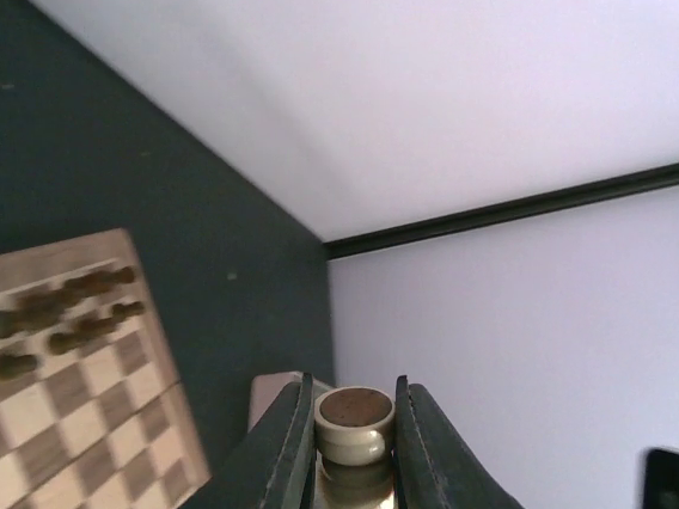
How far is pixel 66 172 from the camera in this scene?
389 mm

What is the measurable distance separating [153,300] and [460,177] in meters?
0.510

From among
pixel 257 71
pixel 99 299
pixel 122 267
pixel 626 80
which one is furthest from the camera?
pixel 626 80

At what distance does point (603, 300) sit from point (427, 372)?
1.028ft

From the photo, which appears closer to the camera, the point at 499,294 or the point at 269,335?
the point at 269,335

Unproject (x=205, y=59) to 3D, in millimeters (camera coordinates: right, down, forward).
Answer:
(-142, -206, 493)

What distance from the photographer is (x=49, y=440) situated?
30.8 cm

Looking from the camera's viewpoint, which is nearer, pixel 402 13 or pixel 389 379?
pixel 402 13

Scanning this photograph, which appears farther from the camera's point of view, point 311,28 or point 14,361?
point 311,28

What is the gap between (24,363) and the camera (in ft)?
0.953

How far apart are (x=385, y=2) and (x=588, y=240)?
561 millimetres

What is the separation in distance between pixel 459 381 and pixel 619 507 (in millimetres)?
278

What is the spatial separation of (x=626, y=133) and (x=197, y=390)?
0.668 meters

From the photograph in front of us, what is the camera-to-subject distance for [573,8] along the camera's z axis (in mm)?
458

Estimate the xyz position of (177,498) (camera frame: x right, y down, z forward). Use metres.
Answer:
(-0.136, 0.205, 0.398)

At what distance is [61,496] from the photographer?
1.010ft

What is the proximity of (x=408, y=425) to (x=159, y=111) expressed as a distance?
528 mm

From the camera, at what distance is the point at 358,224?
88.6cm

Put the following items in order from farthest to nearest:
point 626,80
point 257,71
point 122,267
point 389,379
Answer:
point 389,379 → point 626,80 → point 257,71 → point 122,267

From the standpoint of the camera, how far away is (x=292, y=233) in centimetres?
78.1

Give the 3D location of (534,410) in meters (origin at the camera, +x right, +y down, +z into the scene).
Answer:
(0.310, 0.247, 0.736)

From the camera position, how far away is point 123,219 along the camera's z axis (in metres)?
0.438

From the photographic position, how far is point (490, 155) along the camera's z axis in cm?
70.0
